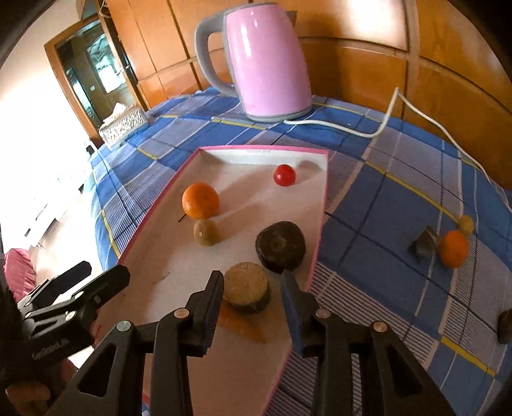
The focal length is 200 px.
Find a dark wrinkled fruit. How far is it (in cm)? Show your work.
Pixel: (280, 244)
Edges: (257, 255), (304, 240)
Size in pixels = sqrt((304 - 257)^2 + (255 - 240)^2) = 49 px
Real size ≈ 4.0 cm
Depth = focal length * real size / size in pixels = 200 * 4.0 / 49 = 16.3 cm
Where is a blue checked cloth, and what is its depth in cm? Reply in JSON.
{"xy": [399, 182], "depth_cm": 20.0}
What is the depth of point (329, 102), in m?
0.347
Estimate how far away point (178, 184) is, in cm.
25.1
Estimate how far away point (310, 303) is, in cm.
8.6
